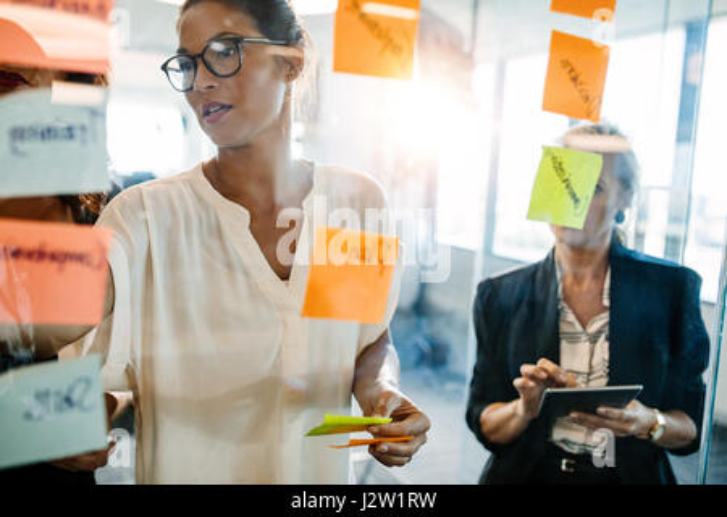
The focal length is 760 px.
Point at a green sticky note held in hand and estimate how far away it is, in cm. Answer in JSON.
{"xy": [344, 425], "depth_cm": 71.1}
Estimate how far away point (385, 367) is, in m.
0.832
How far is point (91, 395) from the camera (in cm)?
67.7
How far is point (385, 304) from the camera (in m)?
0.820
